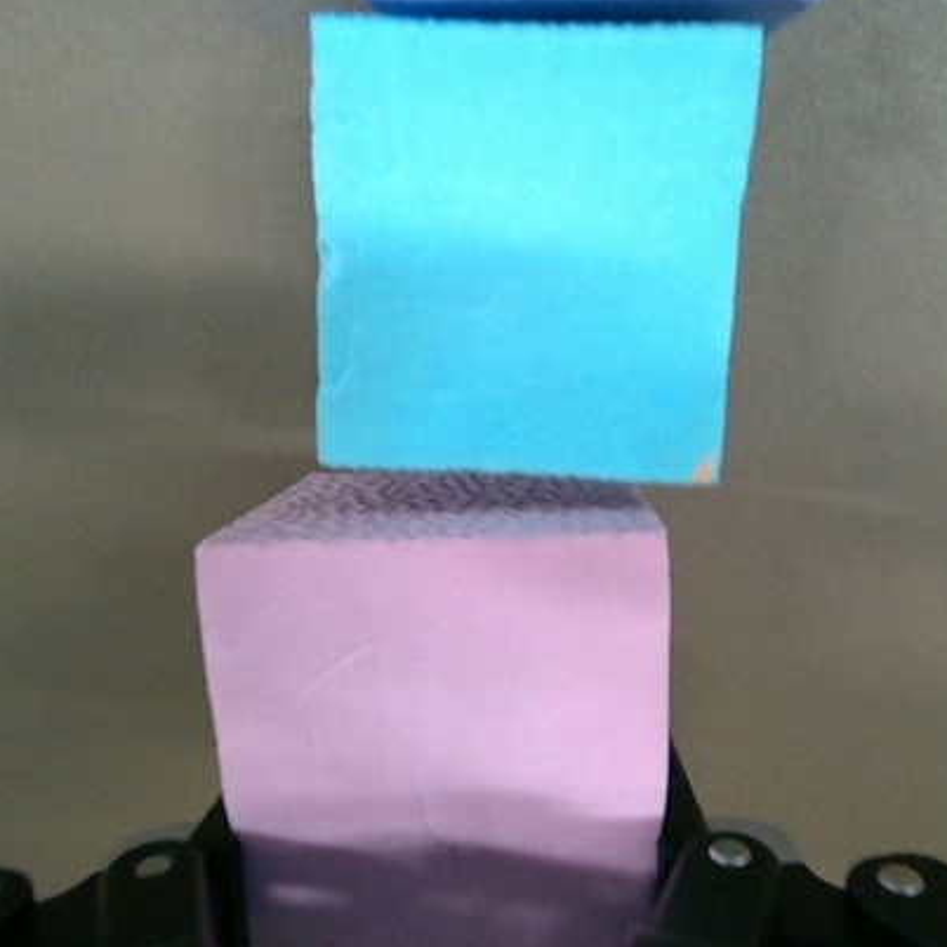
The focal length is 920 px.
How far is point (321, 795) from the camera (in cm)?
11.0
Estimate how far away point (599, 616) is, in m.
0.107
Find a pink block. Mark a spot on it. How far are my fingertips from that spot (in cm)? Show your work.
Where the fingertips would meet: pixel (468, 762), depth ≈ 16.4 cm
Pink block: pixel (436, 651), depth ≈ 10.7 cm
Ahead = object depth − fingertip depth = 10.7 − 16.4 = -5.7 cm
Right of the fingertips ≈ 0.0 cm
Down from the fingertips ≈ -3.4 cm
Total distance = √(ahead² + right² + down²) = √((-5.7)² + 0.0² + (-3.4)²) = 6.6 cm
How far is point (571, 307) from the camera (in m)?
0.111
